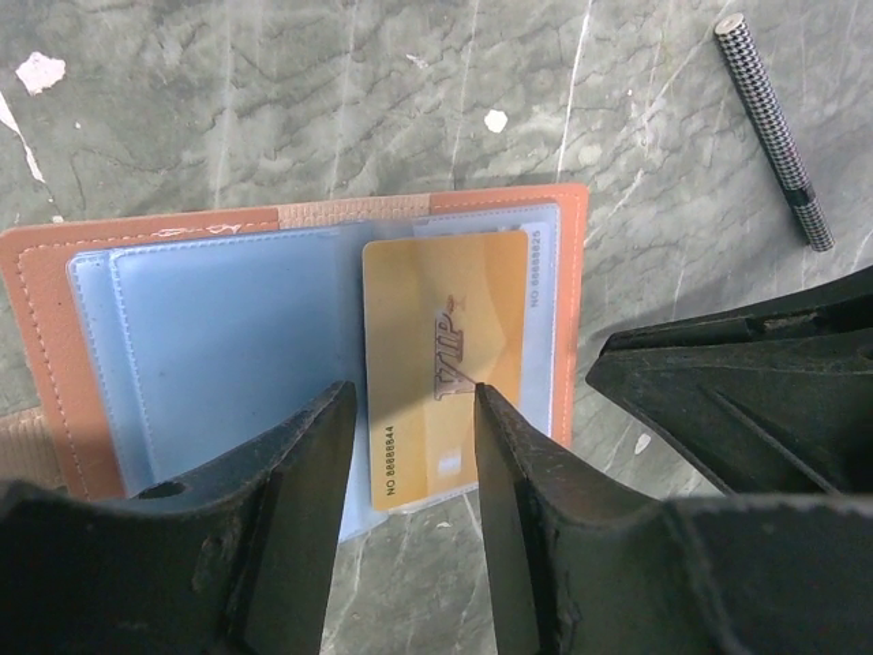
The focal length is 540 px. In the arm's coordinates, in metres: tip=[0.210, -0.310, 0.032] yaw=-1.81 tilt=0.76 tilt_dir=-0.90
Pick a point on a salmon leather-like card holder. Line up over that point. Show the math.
Salmon leather-like card holder: pixel (34, 355)
Where the gripper would land: (417, 382)
Error right in the picture ~ -0.093 m
Error up in the picture ~ 0.022 m
Picture right, in the arm's axes = (cos(yaw), sin(yaw)) = (cos(-1.81), sin(-1.81)) = (-0.237, -0.972)
Picture up, in the arm's axes = (-sin(yaw), cos(yaw)) = (0.972, -0.237)
Move = error right * picture right + error up * picture up = -0.093 * (-0.237, -0.972) + 0.022 * (0.972, -0.237) = (0.043, 0.085) m
Target = tip + move = (0.210, -0.310) + (0.043, 0.085) = (0.253, -0.225) m
Distance to move = sqrt(0.043**2 + 0.085**2) = 0.095 m
Lined up already (within 0.02 m)? 0.095 >= 0.02, so no
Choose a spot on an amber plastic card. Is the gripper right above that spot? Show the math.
Amber plastic card: pixel (444, 341)
Where the gripper would land: (417, 382)
Error right in the picture ~ 0.009 m
Error up in the picture ~ 0.011 m
Picture right, in the arm's axes = (cos(yaw), sin(yaw)) = (cos(-1.81), sin(-1.81)) = (-0.237, -0.972)
Picture up, in the arm's axes = (-sin(yaw), cos(yaw)) = (0.972, -0.237)
Move = error right * picture right + error up * picture up = 0.009 * (-0.237, -0.972) + 0.011 * (0.972, -0.237) = (0.009, -0.011) m
Target = tip + move = (0.210, -0.310) + (0.009, -0.011) = (0.219, -0.321) m
Distance to move = sqrt(0.009**2 + (-0.011)**2) = 0.014 m
Lined up (within 0.02 m)? 0.014 < 0.02, so yes
